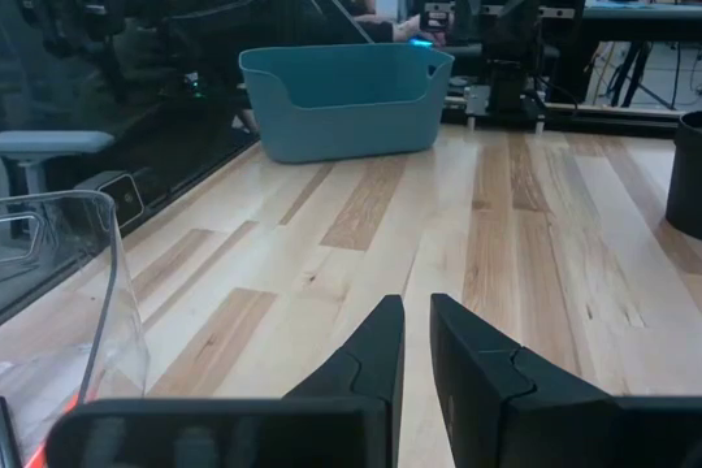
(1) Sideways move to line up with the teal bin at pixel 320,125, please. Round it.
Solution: left by 0.08 m
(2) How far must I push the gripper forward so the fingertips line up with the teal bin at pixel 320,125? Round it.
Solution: around 0.44 m
